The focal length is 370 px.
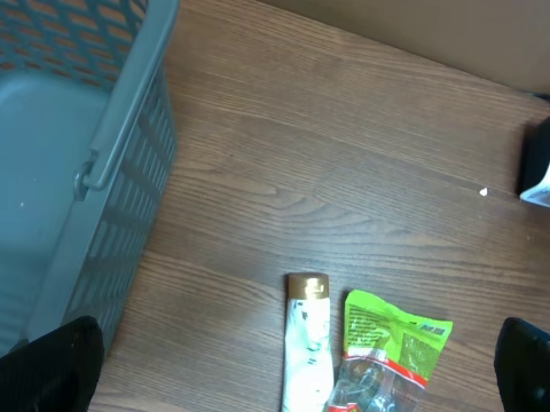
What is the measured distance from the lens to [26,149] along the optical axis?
467mm

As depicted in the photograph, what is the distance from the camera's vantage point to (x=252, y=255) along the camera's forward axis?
0.467m

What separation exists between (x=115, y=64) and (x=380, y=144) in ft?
1.109

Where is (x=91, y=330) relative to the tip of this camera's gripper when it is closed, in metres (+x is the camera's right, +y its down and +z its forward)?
(-0.049, -0.003, -0.001)

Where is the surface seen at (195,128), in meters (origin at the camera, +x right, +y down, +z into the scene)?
(-0.102, -0.100, 0.487)

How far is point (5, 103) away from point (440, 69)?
0.584m

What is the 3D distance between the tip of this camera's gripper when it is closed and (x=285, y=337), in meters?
0.372

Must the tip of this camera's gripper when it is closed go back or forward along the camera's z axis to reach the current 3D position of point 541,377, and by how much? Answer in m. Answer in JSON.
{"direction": "back", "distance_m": 0.024}

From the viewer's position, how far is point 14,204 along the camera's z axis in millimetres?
456

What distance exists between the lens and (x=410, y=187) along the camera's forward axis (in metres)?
0.498

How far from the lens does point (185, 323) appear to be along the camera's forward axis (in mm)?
448

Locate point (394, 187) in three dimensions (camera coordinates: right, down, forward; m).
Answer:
(0.162, -0.026, 0.496)

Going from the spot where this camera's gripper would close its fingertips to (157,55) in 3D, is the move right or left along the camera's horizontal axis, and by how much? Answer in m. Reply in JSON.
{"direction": "left", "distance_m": 0.077}

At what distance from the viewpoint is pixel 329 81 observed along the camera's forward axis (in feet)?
1.685

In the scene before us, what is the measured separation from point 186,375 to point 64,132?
333 mm

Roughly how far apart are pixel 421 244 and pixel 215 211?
273 mm

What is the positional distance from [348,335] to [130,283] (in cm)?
25.8

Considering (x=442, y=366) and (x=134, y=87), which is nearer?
(x=134, y=87)

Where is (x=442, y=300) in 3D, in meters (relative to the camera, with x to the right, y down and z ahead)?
(0.221, 0.125, 0.477)

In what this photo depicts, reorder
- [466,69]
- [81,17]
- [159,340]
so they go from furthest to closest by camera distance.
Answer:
1. [466,69]
2. [159,340]
3. [81,17]

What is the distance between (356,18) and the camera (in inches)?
20.00

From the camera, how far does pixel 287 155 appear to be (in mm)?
491

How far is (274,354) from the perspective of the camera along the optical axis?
17.72 inches

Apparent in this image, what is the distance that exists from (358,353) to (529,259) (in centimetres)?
28.4

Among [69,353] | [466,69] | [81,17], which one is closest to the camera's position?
[69,353]

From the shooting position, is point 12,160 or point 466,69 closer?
point 12,160

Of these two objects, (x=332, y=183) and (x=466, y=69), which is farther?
(x=466, y=69)
